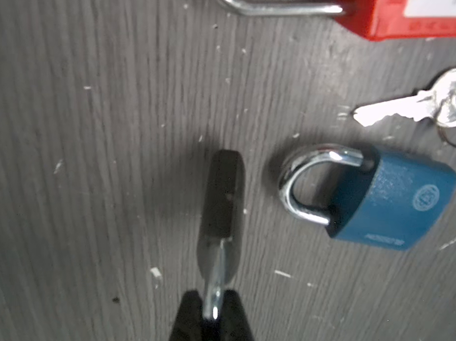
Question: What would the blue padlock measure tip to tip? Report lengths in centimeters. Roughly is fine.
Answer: 6 centimeters

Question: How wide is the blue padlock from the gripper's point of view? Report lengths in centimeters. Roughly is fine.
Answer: 4 centimeters

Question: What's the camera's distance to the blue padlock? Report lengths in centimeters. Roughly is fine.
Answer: 11 centimeters

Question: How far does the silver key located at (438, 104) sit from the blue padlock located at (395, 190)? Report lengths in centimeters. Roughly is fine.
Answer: 3 centimeters

